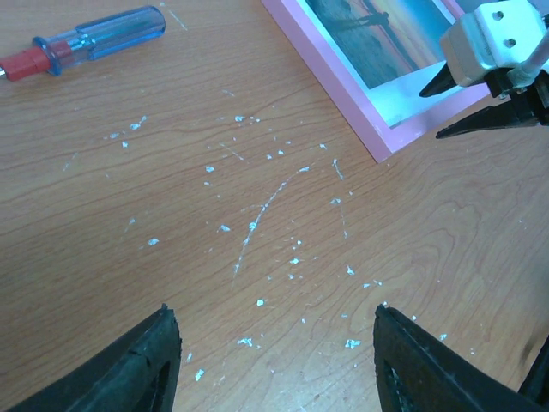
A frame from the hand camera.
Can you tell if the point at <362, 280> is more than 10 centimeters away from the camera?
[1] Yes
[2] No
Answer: 1
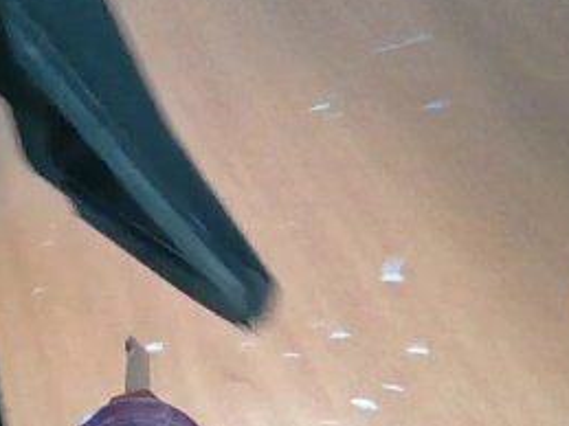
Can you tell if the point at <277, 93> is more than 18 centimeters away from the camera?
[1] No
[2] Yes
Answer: 2
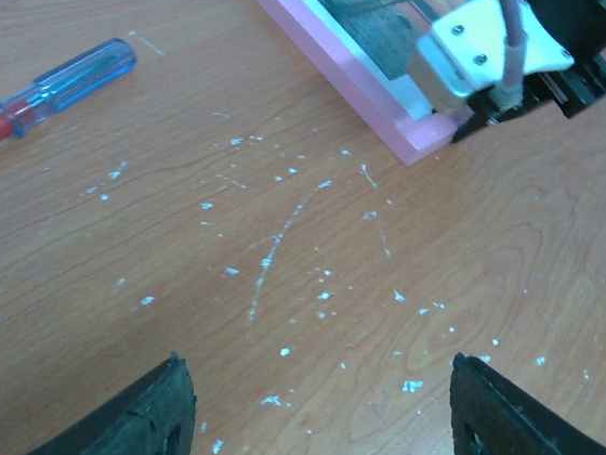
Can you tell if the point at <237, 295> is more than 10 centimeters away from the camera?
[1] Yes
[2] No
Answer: 1
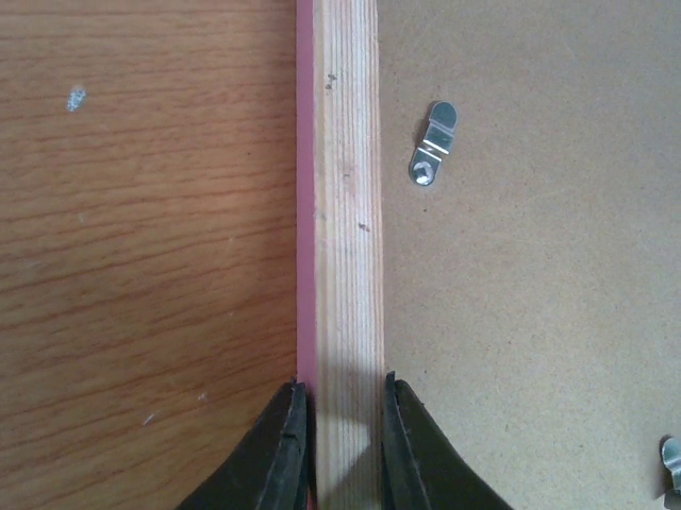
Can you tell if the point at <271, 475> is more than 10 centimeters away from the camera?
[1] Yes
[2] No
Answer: 2
